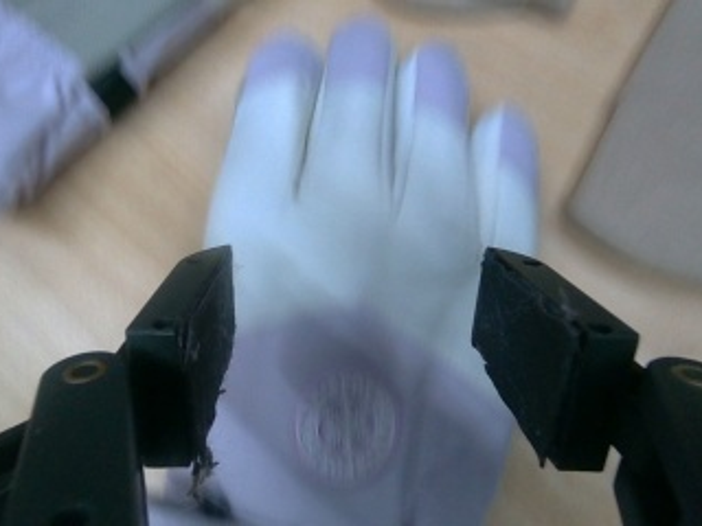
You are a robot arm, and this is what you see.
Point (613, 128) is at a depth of 19.7cm.
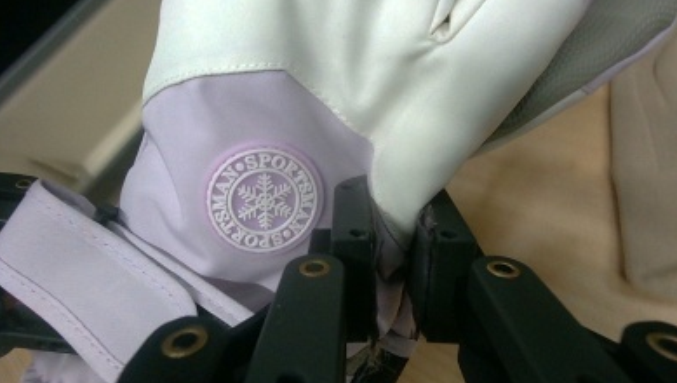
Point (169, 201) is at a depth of 9.1cm.
